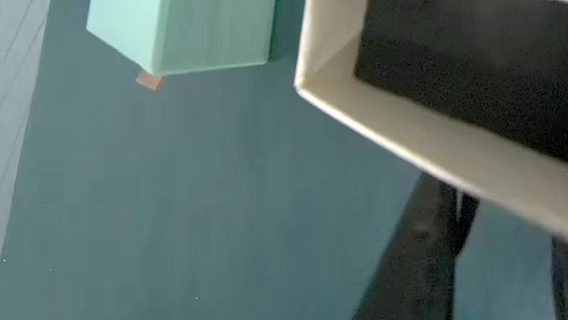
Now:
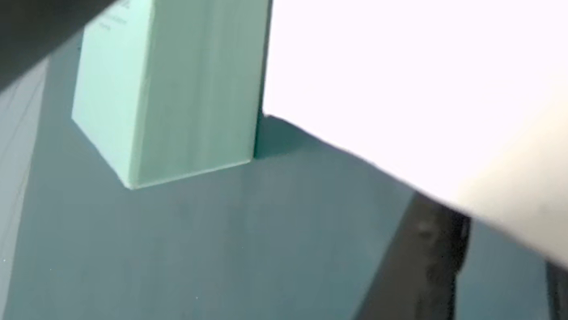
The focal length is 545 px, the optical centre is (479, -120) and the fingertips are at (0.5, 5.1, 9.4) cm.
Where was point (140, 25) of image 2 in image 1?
out of view
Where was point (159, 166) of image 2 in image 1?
[180, 57]
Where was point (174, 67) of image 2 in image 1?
out of view
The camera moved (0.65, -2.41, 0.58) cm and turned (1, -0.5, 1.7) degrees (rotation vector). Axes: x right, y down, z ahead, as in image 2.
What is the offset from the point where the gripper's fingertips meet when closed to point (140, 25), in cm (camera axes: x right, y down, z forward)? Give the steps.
Match in image 1: out of view, so can't triangulate
Depth by eye: about 17.6 cm
Right of the camera: about -11.0 cm
Down from the camera: about 4.4 cm
From the fingertips = (right, down, depth) - fingertips = (-11.0, 4.4, 17.6) - (0.5, 5.1, 9.4) = (-11.5, -0.7, 8.2) cm
Would the fingertips close on that exact spot? no
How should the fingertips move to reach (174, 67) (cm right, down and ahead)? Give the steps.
Match in image 1: out of view, so can't triangulate
Depth by eye: about 17.4 cm
Right of the camera: about -9.8 cm
Down from the camera: about 5.6 cm
From the fingertips = (right, down, depth) - fingertips = (-9.8, 5.6, 17.4) - (0.5, 5.1, 9.4) = (-10.3, 0.5, 8.0) cm
Would the fingertips close on that exact spot? no
